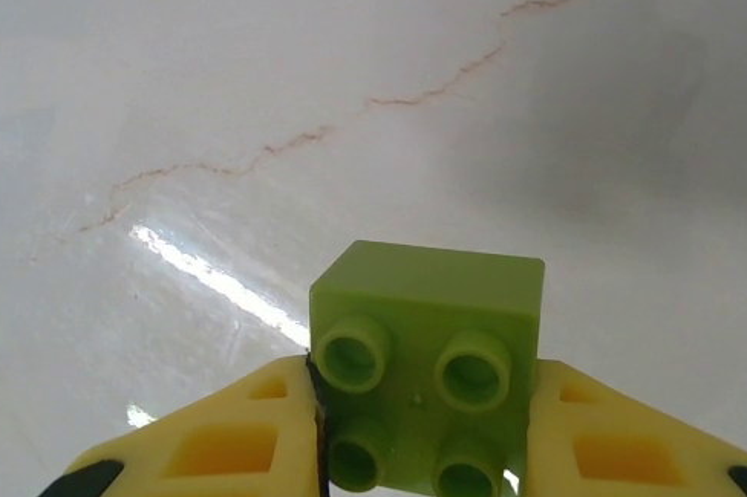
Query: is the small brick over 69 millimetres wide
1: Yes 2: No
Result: 2
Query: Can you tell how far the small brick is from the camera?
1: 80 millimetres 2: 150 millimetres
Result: 1
